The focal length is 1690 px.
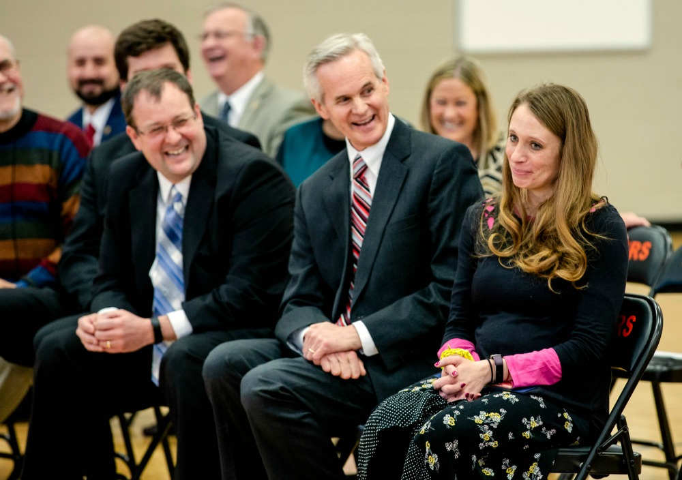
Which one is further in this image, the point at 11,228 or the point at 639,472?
the point at 11,228

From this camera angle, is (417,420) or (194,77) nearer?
(417,420)

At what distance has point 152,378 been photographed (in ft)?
21.8

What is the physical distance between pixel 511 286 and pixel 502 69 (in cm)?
1211

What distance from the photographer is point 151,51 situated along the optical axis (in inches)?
332

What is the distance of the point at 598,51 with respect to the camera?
1648cm

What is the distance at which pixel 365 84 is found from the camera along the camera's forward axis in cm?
607

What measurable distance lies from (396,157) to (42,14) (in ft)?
36.1

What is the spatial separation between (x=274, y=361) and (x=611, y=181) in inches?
475

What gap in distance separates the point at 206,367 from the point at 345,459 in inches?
23.2

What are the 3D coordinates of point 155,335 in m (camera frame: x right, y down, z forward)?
(-0.71, 0.37, 6.49)

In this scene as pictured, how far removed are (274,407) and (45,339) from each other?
158 cm

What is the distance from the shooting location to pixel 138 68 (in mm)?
8469

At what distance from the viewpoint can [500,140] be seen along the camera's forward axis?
8.41m

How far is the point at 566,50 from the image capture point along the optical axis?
650 inches

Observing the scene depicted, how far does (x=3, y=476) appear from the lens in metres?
7.86

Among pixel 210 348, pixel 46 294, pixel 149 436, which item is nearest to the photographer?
pixel 210 348

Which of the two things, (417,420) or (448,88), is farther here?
(448,88)

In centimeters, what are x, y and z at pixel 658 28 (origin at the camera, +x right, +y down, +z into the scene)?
(309, -206, 1647)

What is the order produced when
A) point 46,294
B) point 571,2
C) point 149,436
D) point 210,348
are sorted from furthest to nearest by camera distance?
point 571,2, point 149,436, point 46,294, point 210,348

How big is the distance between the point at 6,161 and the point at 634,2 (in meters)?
9.31

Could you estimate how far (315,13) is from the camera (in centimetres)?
1662

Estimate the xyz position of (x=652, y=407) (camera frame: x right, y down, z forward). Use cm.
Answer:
(166, 89, 903)
